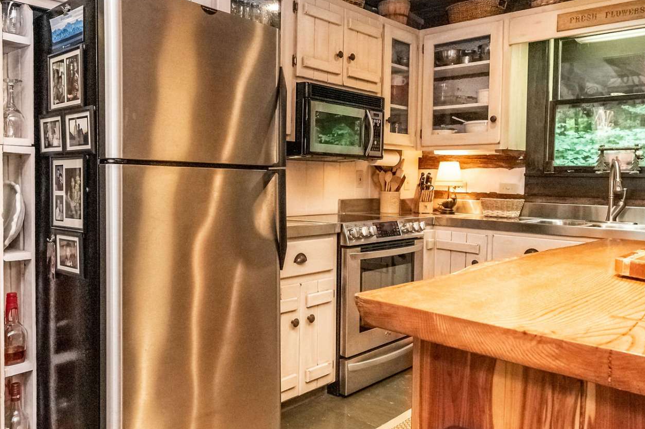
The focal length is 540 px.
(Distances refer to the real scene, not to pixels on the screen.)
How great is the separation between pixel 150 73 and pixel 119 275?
66 cm

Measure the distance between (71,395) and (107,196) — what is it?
726 millimetres

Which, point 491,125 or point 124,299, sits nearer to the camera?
point 124,299

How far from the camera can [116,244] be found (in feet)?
5.46

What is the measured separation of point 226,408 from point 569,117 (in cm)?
289

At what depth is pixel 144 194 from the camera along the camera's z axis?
5.64ft

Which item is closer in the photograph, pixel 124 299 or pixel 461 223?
pixel 124 299

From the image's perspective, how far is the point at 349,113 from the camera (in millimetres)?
3215

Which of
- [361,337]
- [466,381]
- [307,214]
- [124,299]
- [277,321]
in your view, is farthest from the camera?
[307,214]

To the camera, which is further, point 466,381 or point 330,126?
point 330,126

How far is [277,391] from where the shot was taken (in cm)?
226

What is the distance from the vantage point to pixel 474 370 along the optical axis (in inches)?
47.8

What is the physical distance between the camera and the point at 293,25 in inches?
115

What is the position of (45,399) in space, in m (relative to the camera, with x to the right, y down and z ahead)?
(-1.02, 0.68, 1.94)

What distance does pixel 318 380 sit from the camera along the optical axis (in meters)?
2.80

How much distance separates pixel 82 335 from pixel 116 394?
230 millimetres

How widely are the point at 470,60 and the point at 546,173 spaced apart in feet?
3.01

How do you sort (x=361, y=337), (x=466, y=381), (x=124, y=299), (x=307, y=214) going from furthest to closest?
(x=307, y=214) > (x=361, y=337) > (x=124, y=299) > (x=466, y=381)

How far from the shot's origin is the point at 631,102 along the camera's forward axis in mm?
3406

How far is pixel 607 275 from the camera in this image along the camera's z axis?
1418 mm

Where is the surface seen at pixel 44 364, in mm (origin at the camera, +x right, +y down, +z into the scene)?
(-1023, 553, 1936)

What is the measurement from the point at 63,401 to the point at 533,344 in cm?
165

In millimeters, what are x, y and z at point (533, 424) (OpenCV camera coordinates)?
(431, 432, 1152)
